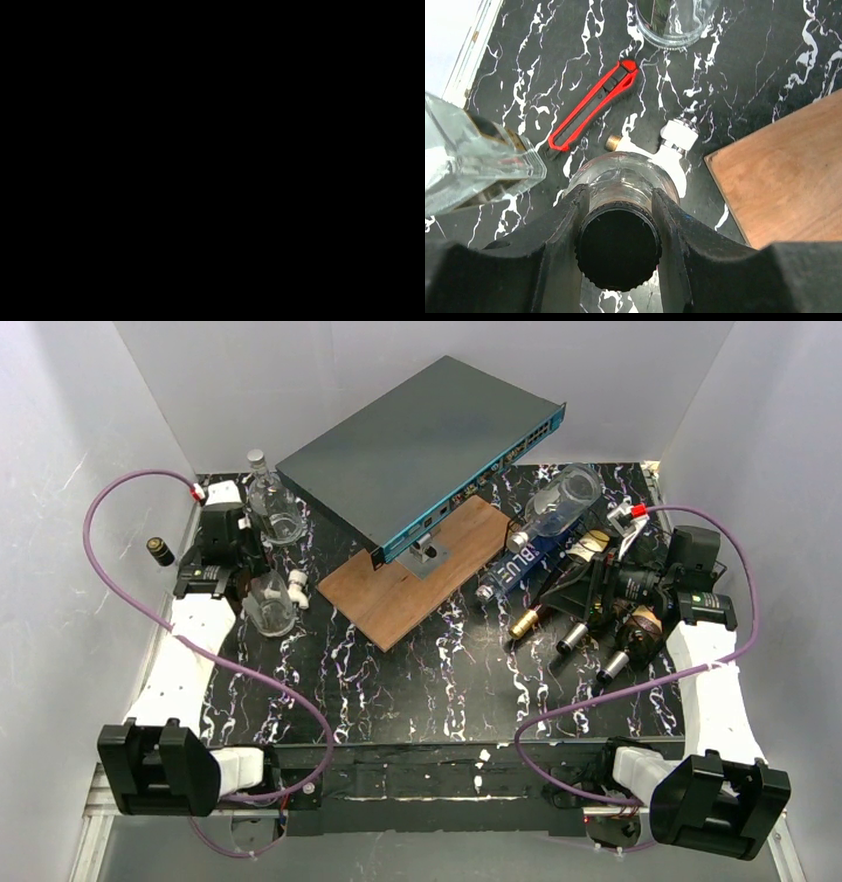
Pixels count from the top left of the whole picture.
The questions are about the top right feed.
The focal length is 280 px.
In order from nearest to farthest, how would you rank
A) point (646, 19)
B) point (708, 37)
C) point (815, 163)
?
point (646, 19) < point (815, 163) < point (708, 37)

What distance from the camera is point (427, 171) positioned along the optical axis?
14.5 cm

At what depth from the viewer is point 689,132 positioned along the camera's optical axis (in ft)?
1.055

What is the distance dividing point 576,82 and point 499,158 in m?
0.168

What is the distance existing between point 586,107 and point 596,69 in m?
0.055

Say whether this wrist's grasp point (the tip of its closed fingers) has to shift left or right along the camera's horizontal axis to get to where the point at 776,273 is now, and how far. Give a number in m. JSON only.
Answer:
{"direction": "right", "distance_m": 0.025}

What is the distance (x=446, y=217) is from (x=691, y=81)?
1.138ft

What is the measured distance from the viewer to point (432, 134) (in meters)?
0.150

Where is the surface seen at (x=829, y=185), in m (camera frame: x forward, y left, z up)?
(0.336, -0.232, -0.034)

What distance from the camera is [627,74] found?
33.7cm

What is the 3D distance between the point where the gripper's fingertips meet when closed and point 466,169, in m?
0.095

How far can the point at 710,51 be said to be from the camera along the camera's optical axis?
0.360 meters

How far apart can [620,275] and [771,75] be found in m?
0.347

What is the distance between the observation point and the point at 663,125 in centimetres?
35.0

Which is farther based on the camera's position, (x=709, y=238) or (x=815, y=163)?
(x=815, y=163)

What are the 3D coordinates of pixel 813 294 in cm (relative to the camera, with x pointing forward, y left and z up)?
(3.1, -2.0, -1.5)

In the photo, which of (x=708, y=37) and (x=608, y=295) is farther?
(x=708, y=37)

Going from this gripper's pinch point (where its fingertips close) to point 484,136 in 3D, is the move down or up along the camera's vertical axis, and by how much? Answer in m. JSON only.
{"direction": "up", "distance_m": 0.034}

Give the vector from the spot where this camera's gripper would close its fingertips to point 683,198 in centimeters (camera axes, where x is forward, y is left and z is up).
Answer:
(19.4, -6.7, -3.2)

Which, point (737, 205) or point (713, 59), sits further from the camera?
point (713, 59)

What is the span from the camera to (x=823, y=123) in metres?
0.343

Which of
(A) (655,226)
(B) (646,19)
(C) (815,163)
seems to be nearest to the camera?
(A) (655,226)

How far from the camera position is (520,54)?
1.158 ft

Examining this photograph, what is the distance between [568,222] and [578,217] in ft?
0.048

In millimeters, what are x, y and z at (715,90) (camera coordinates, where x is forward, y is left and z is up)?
(355, -102, 82)

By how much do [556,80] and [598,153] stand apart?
105 mm

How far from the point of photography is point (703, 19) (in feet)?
0.983
